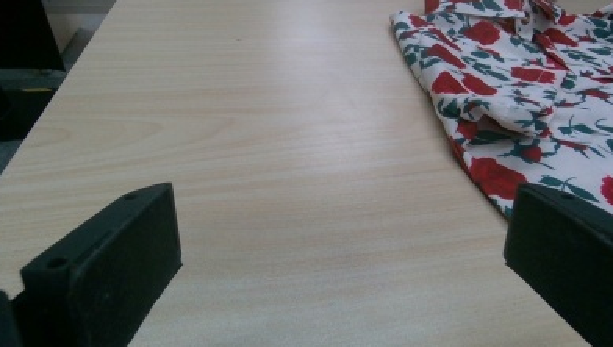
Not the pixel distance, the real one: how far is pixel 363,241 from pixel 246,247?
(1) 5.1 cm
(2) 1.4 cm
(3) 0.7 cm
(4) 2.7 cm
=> (1) 5.1 cm
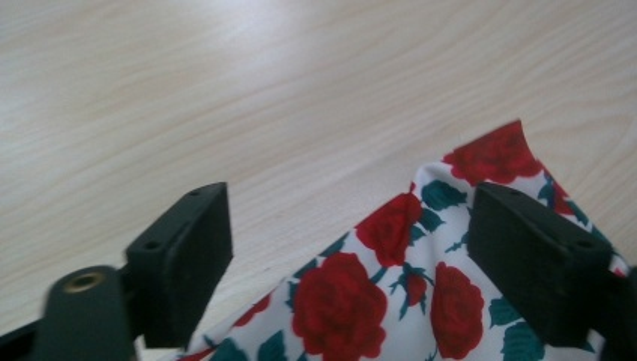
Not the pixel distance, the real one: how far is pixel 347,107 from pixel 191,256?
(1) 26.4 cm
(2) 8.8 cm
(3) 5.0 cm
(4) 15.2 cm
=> (4) 15.2 cm
